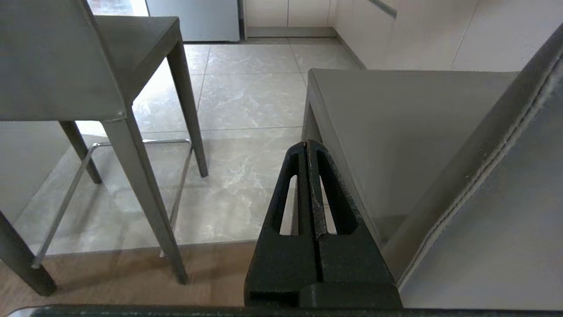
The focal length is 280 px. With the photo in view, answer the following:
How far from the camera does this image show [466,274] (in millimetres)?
168

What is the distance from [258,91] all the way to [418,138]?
137.6cm

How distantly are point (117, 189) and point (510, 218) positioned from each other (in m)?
1.165

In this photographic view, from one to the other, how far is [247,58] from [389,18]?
0.978 meters

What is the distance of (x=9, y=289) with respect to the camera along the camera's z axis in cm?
75.9

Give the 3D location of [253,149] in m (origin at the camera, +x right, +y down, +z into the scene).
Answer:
(-0.141, -0.046, 1.260)

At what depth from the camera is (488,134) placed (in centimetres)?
12.0

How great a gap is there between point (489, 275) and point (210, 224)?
0.881 m

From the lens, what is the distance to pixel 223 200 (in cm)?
103.4

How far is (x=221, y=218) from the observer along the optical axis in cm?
97.3

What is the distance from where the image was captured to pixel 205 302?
771 millimetres

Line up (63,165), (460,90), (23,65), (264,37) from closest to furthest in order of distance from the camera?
1. (23,65)
2. (460,90)
3. (63,165)
4. (264,37)

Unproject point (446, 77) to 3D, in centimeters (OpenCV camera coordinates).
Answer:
(28.2, -14.4, 49.3)

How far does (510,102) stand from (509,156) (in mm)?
21

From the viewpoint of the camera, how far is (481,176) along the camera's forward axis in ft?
0.413

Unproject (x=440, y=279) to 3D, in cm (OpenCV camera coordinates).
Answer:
(9.7, 7.5, 17.6)

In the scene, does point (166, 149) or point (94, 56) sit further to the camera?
point (166, 149)

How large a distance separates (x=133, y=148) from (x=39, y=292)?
22.57 inches

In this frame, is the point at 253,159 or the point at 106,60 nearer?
the point at 106,60

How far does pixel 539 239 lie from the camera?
0.462ft

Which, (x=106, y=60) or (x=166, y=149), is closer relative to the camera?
(x=106, y=60)

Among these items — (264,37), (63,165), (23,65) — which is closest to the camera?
(23,65)

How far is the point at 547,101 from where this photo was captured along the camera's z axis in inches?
3.91
